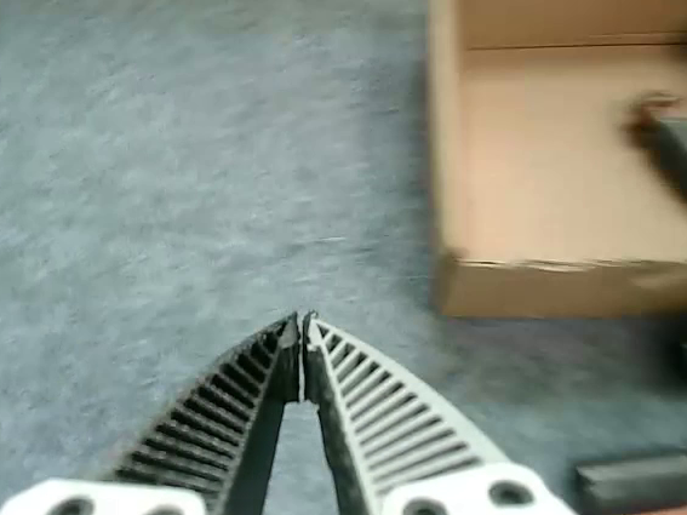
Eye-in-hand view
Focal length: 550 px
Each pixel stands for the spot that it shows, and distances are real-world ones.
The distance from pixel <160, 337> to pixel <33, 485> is 67 mm.
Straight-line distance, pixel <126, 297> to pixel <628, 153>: 230 mm.
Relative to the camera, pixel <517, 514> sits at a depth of 72 mm.
